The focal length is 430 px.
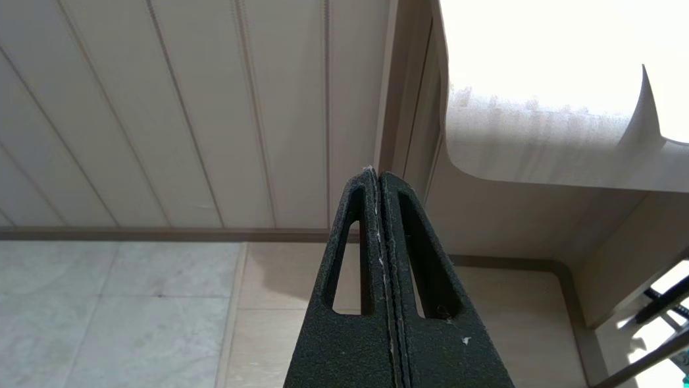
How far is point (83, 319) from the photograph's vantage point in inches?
45.04

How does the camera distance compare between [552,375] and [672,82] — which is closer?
[672,82]

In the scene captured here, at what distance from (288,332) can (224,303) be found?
0.20 meters

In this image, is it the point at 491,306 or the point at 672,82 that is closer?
the point at 672,82

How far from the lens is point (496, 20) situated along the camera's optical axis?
0.876 feet

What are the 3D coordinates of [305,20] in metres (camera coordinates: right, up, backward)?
(-0.060, 0.267, -0.669)

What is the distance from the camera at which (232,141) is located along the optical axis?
91.4cm

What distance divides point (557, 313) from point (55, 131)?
1275 mm

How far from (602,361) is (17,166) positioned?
1.49 m

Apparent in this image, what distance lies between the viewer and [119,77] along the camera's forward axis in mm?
774

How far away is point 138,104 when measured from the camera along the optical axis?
83.1cm

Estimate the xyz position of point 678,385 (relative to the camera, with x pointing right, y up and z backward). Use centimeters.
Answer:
(77.4, -44.3, -100.2)

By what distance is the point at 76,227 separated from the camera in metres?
1.26

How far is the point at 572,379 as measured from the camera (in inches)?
41.05

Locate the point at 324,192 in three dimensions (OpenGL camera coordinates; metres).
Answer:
(-0.049, 0.003, -1.071)

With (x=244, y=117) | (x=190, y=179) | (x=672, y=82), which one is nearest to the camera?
(x=672, y=82)

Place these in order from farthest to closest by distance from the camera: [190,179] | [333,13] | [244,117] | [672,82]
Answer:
[190,179] → [244,117] → [333,13] → [672,82]

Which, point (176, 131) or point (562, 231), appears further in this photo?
point (562, 231)

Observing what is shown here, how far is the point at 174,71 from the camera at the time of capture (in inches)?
29.99

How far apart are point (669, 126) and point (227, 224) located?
1.13m

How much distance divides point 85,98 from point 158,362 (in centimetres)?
66.1

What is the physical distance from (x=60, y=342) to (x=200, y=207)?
1.648 ft

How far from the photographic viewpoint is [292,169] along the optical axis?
0.99 m
